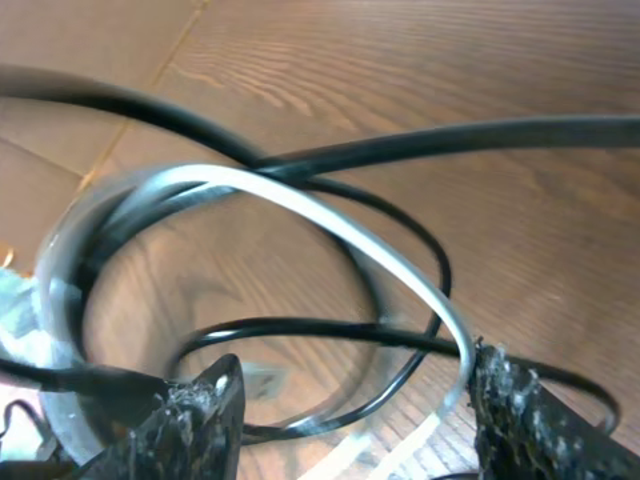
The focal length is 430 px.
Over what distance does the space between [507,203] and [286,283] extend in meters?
0.19

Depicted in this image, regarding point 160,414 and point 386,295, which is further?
point 386,295

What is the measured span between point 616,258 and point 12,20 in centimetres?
85.8

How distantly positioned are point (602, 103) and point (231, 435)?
0.884 feet

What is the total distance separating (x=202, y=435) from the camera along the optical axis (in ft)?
0.25

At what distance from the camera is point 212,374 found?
86 mm

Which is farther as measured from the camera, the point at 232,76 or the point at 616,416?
the point at 232,76

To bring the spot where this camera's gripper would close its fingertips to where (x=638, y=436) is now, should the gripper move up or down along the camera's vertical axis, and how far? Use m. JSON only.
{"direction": "down", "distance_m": 0.051}

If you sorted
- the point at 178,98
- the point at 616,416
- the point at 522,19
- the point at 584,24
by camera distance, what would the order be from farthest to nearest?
the point at 178,98
the point at 522,19
the point at 584,24
the point at 616,416

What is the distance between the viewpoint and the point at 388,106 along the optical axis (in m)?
0.37

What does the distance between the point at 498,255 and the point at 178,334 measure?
321 millimetres

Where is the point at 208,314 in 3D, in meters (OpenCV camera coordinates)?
(-0.105, 0.070, 0.418)

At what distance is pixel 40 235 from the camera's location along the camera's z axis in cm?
82.8

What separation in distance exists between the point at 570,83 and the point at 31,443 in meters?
0.57

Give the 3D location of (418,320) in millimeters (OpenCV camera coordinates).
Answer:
(62, 51, 270)

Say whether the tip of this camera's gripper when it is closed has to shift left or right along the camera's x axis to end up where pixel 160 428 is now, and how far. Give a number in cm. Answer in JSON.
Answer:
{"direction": "left", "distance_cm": 2.9}

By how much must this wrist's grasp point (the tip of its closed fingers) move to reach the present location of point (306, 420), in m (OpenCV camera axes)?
(-0.015, 0.089, 0.201)

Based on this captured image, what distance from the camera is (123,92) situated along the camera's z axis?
80.2 cm

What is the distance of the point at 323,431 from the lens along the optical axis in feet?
0.93

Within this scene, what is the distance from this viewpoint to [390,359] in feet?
0.89

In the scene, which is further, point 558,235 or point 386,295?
point 386,295

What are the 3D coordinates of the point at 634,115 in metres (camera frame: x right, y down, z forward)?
(0.176, -0.070, 0.230)

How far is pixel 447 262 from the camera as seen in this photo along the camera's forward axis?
272 mm

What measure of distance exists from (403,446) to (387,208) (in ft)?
0.53

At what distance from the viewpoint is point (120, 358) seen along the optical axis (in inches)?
19.48

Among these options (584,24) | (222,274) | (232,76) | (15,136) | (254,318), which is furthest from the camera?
(15,136)

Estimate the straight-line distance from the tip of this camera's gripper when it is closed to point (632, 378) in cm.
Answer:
16.6
